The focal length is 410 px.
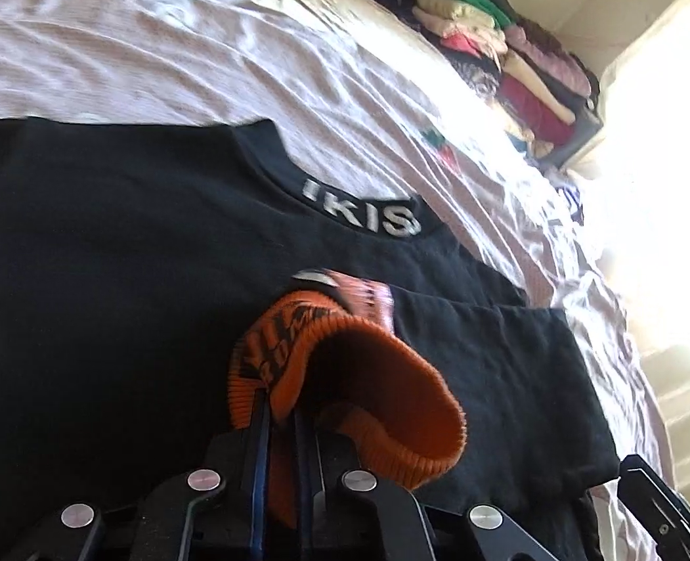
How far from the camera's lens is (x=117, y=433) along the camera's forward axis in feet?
0.319

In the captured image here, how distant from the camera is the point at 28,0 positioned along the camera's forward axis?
0.624ft

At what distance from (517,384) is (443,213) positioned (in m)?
0.153

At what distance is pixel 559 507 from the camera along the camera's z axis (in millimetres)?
203

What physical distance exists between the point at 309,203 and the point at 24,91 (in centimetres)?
17.1

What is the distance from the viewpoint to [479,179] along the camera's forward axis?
1.447 ft

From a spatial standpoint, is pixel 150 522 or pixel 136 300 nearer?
pixel 150 522

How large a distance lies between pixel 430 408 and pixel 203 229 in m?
0.114

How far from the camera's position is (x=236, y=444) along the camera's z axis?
0.084 metres

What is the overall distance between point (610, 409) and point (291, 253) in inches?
15.43

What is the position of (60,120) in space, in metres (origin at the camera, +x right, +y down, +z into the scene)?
(-0.135, -0.083, 0.151)

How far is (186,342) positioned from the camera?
12.8cm

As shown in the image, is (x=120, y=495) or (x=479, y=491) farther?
(x=479, y=491)

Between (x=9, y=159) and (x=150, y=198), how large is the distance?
0.063 metres

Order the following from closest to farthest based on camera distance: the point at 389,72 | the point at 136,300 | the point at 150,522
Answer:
the point at 150,522, the point at 136,300, the point at 389,72

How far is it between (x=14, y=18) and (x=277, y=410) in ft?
1.052

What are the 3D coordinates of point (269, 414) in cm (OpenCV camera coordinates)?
(-1.8, 3.3, 9.4)

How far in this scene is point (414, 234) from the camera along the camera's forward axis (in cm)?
25.8

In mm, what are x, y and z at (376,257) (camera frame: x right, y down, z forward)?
(17, -12, 220)

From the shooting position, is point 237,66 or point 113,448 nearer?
point 113,448

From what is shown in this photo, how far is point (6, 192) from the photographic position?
0.107 meters

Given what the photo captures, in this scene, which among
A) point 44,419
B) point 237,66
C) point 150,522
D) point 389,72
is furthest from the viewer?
point 389,72

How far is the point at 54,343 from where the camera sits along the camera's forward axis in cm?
9.7
